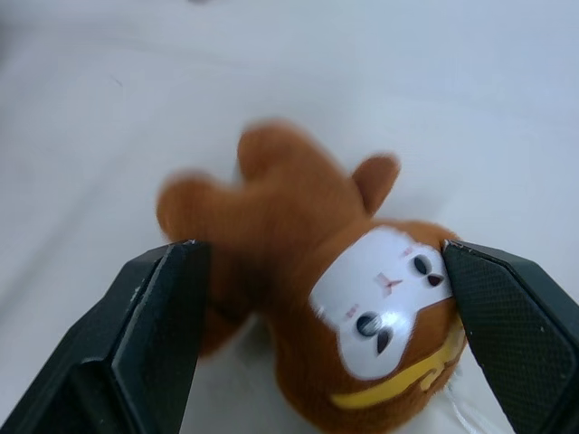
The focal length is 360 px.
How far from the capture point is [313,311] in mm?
89

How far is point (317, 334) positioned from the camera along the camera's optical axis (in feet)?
0.288

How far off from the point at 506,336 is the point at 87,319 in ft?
0.268

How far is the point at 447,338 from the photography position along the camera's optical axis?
9.0 cm

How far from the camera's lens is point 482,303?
0.270 ft

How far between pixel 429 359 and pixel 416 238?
3.2 centimetres

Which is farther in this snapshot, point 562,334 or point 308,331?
point 308,331

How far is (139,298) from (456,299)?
0.255 ft

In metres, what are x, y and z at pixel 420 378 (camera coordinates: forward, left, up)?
(0.089, -0.034, -0.040)

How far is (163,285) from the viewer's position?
0.070 m

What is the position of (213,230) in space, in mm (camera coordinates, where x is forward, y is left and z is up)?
(107, 21, -4)

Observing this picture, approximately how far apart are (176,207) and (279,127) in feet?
0.162

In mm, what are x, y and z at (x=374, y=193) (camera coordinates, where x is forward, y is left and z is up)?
(128, -32, 9)

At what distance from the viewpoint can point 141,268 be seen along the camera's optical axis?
7.2 cm

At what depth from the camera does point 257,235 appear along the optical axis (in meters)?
0.104

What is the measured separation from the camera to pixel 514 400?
0.071m

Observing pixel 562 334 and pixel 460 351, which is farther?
pixel 460 351

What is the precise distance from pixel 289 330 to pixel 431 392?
0.042 meters

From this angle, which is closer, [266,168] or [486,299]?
[486,299]

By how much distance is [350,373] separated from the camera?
0.085 m

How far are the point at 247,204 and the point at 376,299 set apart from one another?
0.046 metres
